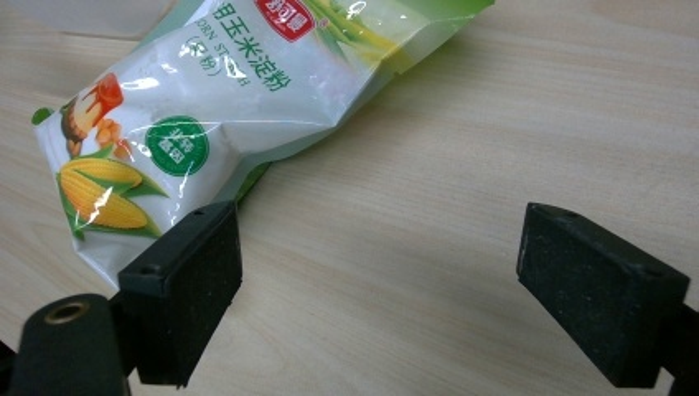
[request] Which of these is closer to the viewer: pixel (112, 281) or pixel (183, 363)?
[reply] pixel (183, 363)
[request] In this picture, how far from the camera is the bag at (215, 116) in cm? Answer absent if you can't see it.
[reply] roughly 14.9 cm
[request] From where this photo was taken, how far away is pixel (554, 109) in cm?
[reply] roughly 15.0 cm
